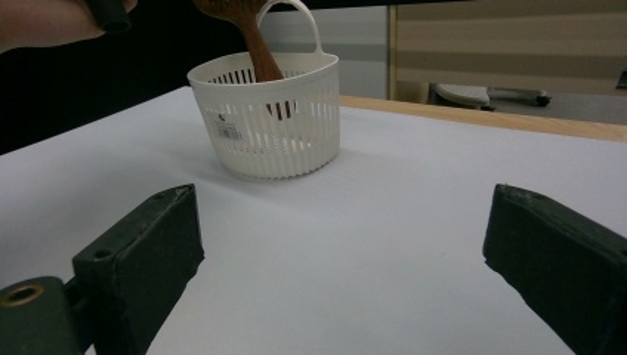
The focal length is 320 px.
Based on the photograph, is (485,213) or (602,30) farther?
(602,30)

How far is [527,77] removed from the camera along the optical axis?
48.01 inches

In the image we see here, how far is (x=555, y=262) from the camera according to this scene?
72mm

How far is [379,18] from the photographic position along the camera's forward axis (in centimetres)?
137.2

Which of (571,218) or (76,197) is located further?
(76,197)

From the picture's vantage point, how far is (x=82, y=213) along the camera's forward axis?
0.32 metres

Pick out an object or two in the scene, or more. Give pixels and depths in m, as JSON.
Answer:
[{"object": "handle", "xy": [261, 46], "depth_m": 0.327}, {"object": "basket", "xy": [269, 117], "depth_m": 0.287}]

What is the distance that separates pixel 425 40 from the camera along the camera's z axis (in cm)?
134.4

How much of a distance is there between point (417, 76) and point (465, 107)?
58.3cm

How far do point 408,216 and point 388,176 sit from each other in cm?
6.2

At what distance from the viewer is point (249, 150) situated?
0.31m

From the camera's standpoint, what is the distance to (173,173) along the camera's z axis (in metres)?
0.36

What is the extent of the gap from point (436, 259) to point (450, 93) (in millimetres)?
1870

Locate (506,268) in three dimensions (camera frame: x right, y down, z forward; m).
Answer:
(0.053, 0.025, 0.087)

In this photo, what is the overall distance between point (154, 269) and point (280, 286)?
15.5 cm

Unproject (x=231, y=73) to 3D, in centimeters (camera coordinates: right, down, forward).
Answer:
(-9.8, -12.6, 38.8)

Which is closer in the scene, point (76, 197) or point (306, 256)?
point (306, 256)

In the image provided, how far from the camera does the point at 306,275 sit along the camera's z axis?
0.22m
